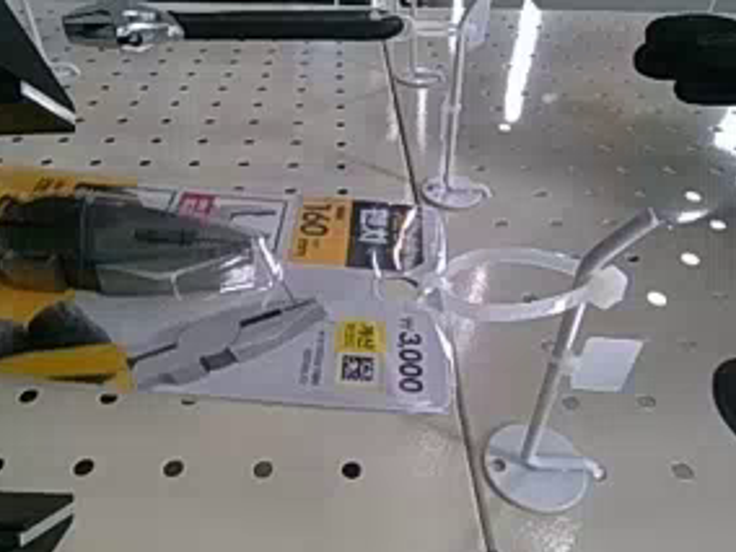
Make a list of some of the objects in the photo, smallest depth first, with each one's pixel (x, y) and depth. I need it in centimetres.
1. white cable tie: [605, 288]; 12.2 cm
2. white metal display hook: [535, 467]; 18.3 cm
3. white metal display hook: [415, 76]; 43.8 cm

